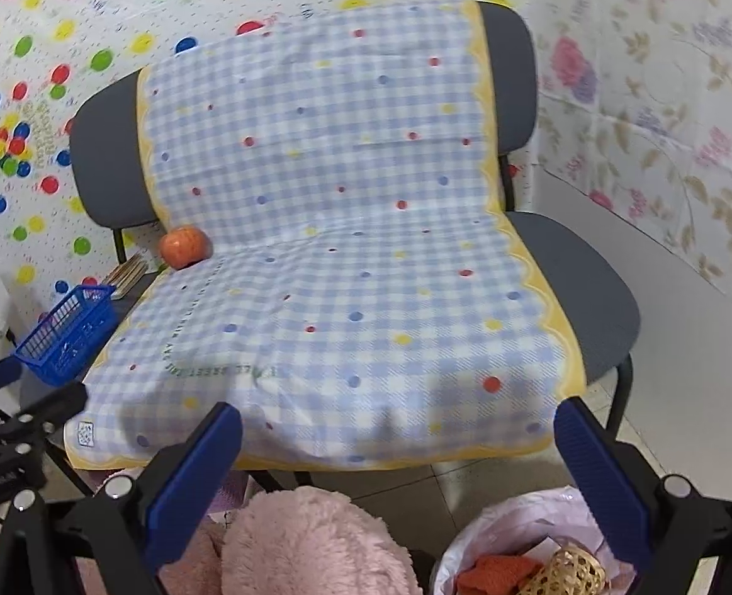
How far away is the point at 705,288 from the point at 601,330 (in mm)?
315

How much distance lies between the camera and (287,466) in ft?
1.178

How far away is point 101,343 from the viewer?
18.14 inches

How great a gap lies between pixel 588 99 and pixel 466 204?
351 mm

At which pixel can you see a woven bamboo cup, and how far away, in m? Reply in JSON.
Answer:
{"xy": [549, 592], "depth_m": 0.323}

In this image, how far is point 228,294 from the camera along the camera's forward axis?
478 mm

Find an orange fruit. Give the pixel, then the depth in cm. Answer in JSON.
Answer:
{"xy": [185, 247], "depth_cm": 58.5}

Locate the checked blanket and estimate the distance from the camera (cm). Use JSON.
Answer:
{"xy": [347, 277], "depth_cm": 47.5}

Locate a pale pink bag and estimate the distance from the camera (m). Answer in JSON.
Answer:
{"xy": [498, 529], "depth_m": 0.411}

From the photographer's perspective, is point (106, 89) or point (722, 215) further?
point (106, 89)

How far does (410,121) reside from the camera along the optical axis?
1.784 ft

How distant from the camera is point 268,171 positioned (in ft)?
1.871

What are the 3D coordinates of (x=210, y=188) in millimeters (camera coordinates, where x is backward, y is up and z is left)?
(-584, 177, 256)

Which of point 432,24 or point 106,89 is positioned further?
point 106,89

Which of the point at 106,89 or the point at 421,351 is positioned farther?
the point at 106,89

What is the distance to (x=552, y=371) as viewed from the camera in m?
0.314

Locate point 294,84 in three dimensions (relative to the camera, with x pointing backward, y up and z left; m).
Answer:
(-0.518, 0.320, 0.112)

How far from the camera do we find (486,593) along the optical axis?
14.47 inches

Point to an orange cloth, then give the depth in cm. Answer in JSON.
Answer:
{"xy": [495, 573], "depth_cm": 38.7}

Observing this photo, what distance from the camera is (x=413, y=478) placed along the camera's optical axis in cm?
72.3

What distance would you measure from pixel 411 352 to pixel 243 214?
39.7cm

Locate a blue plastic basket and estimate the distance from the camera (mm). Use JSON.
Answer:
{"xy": [67, 337], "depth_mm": 387}

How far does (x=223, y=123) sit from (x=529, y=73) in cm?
48.1
